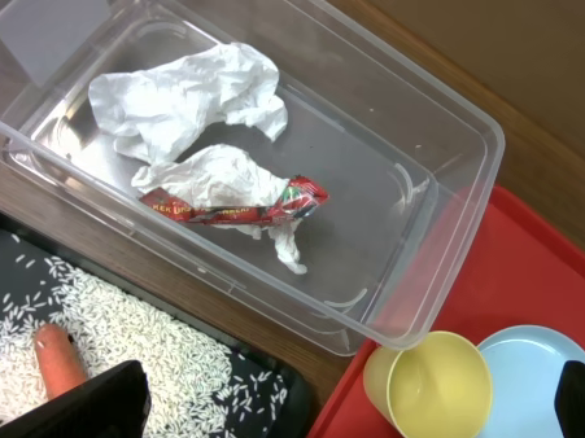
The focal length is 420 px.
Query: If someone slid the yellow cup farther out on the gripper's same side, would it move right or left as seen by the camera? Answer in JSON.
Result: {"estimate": "right"}
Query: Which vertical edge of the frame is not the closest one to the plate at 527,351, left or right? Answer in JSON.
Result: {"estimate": "left"}
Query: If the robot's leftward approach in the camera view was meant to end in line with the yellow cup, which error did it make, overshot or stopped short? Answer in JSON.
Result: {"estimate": "overshot"}
